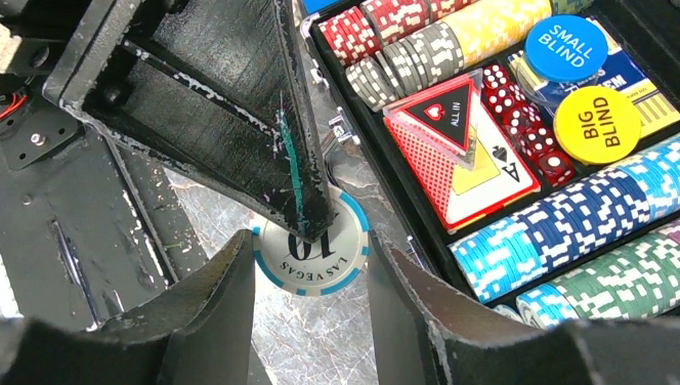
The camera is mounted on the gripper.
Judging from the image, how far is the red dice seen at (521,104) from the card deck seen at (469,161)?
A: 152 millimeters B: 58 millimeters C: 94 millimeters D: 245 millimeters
B: 58 millimeters
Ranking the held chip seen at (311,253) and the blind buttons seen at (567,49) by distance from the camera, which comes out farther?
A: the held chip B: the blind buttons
B: the blind buttons
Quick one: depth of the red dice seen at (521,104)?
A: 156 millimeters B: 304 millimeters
B: 304 millimeters
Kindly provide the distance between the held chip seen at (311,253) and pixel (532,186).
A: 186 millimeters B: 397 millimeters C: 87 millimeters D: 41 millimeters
A: 186 millimeters
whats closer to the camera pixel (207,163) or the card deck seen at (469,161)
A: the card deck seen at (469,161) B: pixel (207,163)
B: pixel (207,163)
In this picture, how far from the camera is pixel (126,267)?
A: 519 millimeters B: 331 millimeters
B: 331 millimeters
